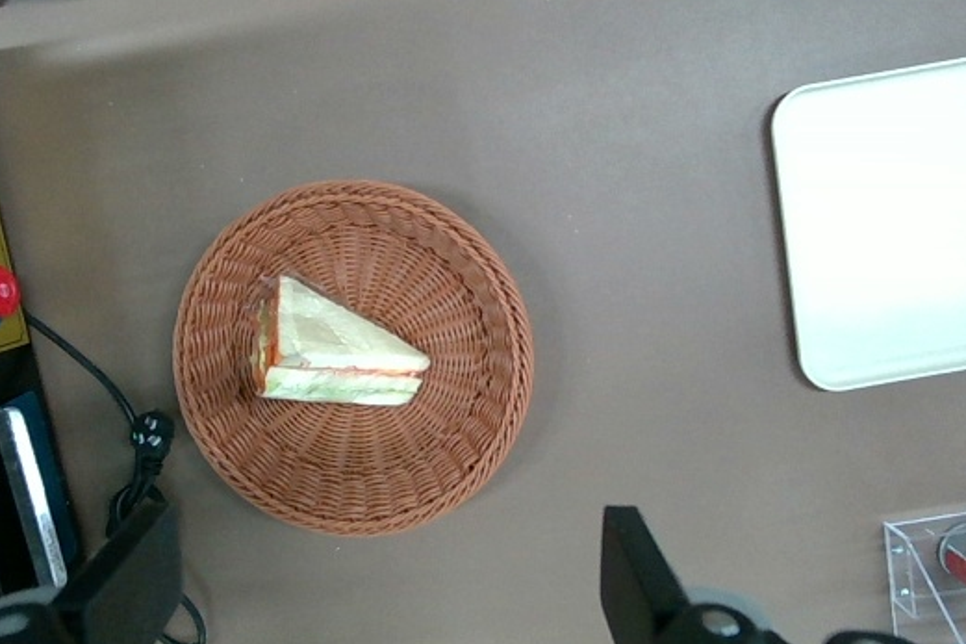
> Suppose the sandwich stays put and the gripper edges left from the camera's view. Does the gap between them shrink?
yes
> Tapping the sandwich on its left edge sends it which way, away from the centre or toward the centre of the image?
toward the centre
